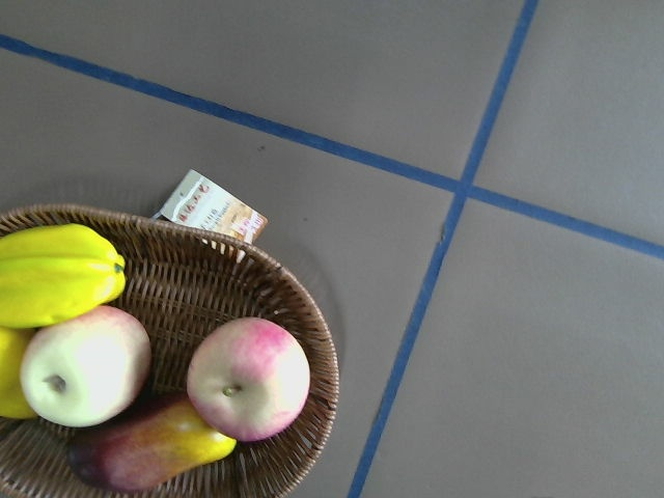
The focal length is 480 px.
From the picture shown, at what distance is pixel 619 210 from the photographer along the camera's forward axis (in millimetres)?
368

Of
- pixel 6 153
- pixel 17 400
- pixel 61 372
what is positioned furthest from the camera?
pixel 6 153

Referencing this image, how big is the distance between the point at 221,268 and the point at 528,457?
29.0cm

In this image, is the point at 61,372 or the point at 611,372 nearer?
the point at 61,372

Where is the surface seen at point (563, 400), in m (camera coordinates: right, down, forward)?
(0.185, 0.123, 0.385)

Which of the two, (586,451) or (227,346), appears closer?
(227,346)

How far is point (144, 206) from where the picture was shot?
373 millimetres

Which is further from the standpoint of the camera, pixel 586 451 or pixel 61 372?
pixel 586 451

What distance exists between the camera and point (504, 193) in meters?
0.368

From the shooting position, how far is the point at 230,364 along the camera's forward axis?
299 millimetres

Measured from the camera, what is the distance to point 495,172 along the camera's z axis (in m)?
0.367

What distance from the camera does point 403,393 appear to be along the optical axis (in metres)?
0.387

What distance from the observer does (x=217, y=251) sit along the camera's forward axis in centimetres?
34.3

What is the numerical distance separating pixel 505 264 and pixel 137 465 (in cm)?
30.3

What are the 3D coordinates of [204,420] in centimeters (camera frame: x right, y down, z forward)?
(-8.4, 11.4, 31.5)

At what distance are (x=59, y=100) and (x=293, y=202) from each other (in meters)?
0.195

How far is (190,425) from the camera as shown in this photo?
32.9 cm

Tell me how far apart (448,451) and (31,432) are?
33.1cm

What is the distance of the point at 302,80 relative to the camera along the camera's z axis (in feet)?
1.188

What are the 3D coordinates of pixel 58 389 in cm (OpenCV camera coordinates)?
(-17.5, 9.1, 30.5)

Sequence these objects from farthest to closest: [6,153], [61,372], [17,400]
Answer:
[6,153]
[17,400]
[61,372]

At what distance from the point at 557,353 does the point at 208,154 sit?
316 millimetres

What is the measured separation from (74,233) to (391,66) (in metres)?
0.252
